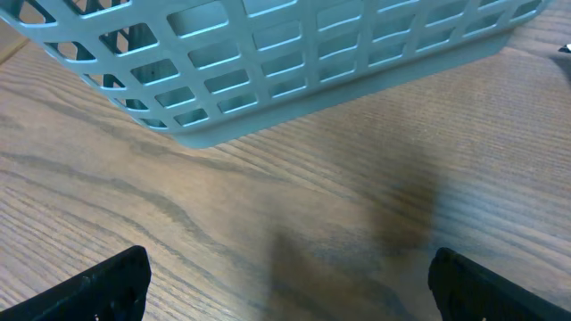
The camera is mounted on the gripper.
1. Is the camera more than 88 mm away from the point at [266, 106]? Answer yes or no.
yes
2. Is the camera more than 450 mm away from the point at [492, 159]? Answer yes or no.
no
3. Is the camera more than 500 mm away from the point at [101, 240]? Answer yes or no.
no
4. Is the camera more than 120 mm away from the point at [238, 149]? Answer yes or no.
yes
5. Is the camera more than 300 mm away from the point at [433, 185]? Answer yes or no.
no
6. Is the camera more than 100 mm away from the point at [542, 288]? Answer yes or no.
yes
